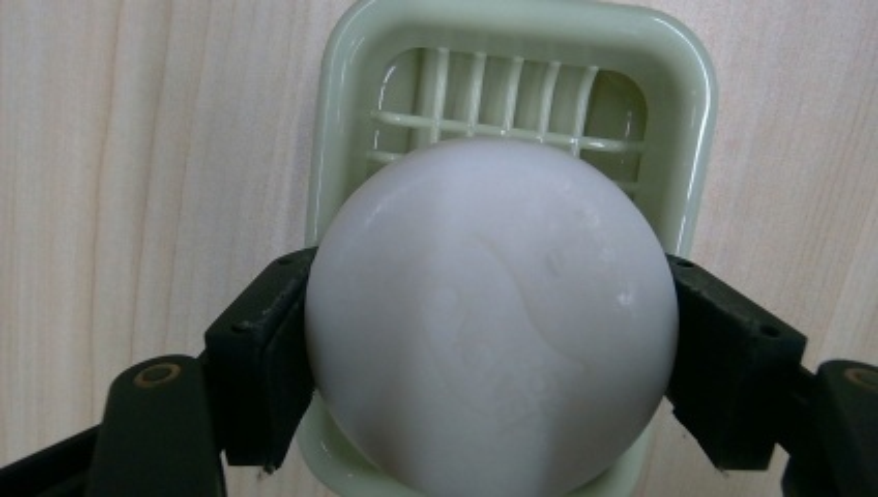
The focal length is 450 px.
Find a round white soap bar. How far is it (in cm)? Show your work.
Pixel: (491, 305)
Edge pixels: (307, 317), (676, 317)
Apparent span = 676 − 307 = 369 px
True span ≈ 6.1 cm
Distance from the camera = focal length × true span / apparent span = 450 × 6.1 / 369 = 7.4 cm
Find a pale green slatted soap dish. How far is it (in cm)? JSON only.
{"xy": [580, 77], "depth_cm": 10.3}
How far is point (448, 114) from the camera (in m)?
0.110
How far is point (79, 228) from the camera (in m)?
0.135
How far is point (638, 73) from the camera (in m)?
0.094
